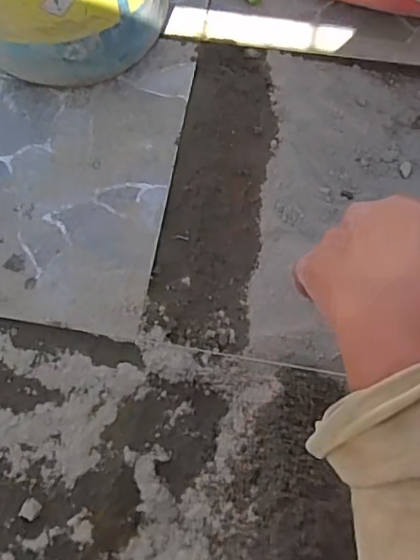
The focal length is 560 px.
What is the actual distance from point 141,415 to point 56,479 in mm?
101

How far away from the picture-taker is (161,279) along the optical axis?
0.633 m

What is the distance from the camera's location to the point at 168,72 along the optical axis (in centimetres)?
71.0

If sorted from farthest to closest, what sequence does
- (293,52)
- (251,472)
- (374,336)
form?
(293,52) > (251,472) > (374,336)

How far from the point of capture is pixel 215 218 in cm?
65.7

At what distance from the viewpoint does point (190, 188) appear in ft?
2.181

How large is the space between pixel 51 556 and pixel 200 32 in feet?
2.105

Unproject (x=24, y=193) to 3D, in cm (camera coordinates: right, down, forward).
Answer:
(-22.5, -10.7, 66.1)

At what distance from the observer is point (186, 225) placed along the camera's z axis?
0.652m

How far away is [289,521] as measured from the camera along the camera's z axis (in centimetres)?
51.7

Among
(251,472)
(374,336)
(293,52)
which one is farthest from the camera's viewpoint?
(293,52)

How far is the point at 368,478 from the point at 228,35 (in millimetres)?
641

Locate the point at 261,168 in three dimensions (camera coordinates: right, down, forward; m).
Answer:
(0.063, -0.139, 0.676)

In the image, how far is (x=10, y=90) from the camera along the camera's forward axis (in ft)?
2.322

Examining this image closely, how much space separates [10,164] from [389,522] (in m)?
0.595

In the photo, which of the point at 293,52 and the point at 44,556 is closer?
the point at 44,556

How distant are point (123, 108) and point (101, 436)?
39.2cm

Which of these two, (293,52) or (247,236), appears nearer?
(247,236)

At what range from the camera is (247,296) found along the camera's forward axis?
0.635 m

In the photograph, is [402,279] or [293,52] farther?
[293,52]

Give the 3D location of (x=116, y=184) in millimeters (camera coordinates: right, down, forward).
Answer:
(-113, -118, 665)

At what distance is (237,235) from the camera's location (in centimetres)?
65.2

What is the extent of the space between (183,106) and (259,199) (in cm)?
16.1
